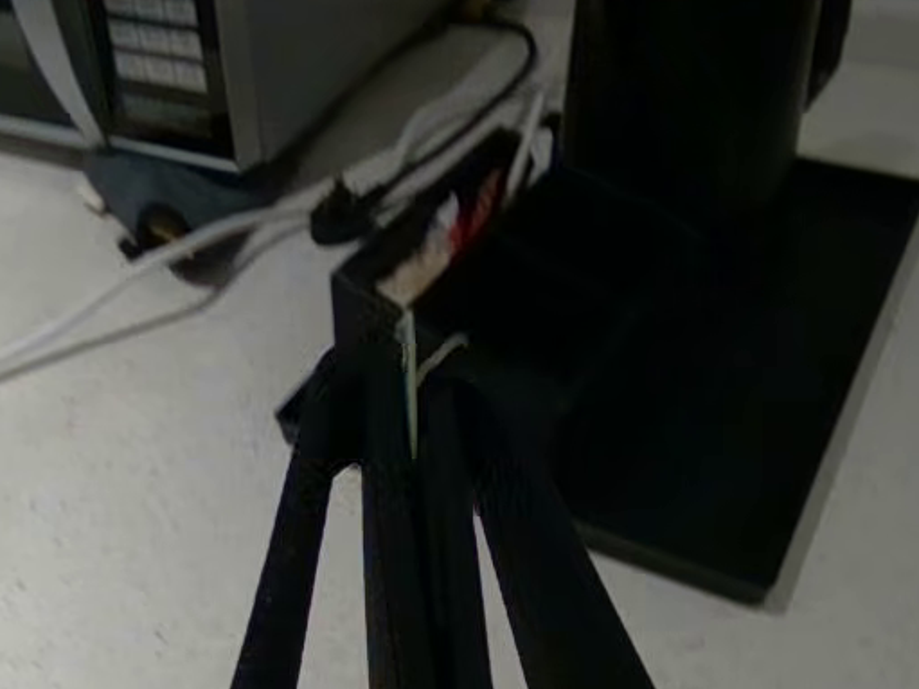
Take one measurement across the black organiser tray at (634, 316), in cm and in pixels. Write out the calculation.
True size ≈ 20.2 cm
Edges: (465, 252), (846, 398)
Size in the image = √((846 − 465)² + (398 − 252)²) = 408 px
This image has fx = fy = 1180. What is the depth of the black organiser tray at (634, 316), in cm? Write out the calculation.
Distance = focal length × true size ÷ size in the image = 1180 × 20.2 ÷ 408 = 58.4 cm
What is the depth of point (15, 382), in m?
0.638
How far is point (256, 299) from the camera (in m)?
0.675
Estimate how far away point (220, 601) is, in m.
0.509
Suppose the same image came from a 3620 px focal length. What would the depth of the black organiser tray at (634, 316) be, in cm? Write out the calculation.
Distance = focal length × true size ÷ size in the image = 3620 × 20.2 ÷ 408 = 179.2 cm
